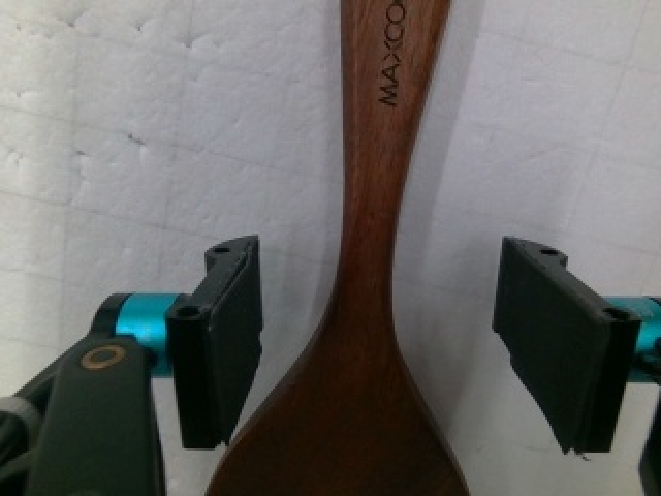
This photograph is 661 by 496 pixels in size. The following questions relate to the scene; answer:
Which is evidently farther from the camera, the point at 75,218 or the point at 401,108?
the point at 75,218

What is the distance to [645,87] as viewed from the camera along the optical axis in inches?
3.91

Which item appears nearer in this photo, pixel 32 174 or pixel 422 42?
pixel 422 42

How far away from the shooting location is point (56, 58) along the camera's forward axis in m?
0.100

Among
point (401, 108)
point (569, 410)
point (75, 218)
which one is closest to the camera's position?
point (569, 410)

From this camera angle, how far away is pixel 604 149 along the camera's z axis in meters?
0.103

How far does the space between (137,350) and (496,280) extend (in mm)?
84

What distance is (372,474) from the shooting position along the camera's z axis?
11.1 cm

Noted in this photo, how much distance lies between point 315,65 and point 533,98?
5.0 cm

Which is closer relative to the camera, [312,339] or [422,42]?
[422,42]

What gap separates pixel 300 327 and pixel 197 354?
5.0cm

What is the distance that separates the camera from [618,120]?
101 millimetres

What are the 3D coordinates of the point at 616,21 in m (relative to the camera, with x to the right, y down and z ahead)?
(0.062, -0.049, 0.096)

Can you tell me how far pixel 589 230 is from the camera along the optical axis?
4.26 inches

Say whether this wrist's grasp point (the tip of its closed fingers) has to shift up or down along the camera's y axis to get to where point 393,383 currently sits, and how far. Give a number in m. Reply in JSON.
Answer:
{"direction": "down", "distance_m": 0.024}

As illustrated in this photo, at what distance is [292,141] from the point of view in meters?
0.104

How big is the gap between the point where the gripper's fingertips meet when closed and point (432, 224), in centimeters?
2.0

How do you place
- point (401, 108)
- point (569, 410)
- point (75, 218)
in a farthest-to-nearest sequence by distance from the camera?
point (75, 218), point (401, 108), point (569, 410)

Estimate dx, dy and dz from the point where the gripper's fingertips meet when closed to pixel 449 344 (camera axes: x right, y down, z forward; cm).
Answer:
(2.0, 1.8, 0.3)

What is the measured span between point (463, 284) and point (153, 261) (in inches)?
3.05

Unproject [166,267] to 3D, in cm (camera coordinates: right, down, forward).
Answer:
(-4.1, 0.5, 11.2)

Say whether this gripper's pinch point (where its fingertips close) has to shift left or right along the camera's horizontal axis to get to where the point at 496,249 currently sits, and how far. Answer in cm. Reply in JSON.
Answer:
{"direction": "right", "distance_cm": 3.0}

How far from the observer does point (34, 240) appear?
4.36 inches

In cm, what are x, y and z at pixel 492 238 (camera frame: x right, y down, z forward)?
(4.0, -0.2, 10.9)

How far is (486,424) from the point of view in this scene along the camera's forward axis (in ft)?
0.403

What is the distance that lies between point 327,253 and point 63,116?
69 mm

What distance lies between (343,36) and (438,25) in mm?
18
